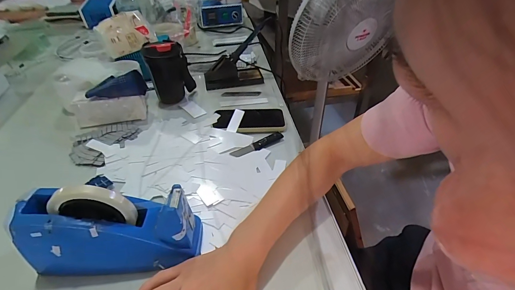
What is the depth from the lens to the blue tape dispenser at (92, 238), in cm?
36.2
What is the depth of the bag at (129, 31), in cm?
71.1
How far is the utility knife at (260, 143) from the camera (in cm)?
57.5
